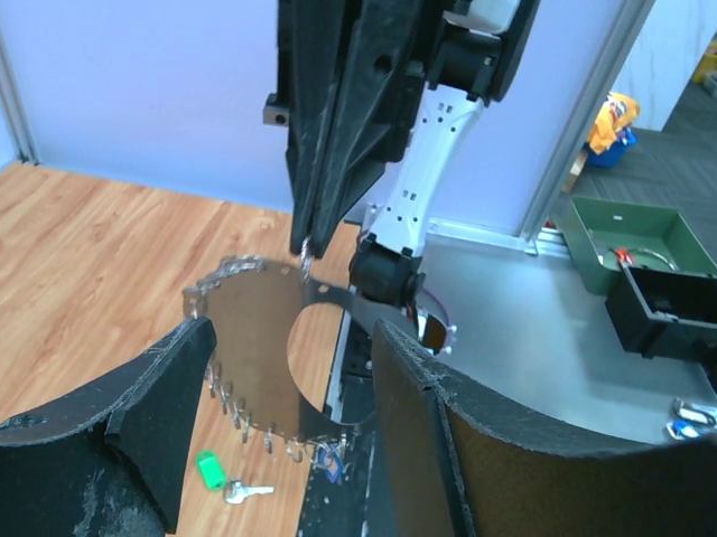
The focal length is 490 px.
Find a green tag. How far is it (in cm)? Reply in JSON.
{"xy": [214, 478], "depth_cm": 51.2}
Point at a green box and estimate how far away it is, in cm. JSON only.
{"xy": [604, 226], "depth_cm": 88.9}
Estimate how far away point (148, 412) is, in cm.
8.9
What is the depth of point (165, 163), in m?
0.974
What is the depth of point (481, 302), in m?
0.750
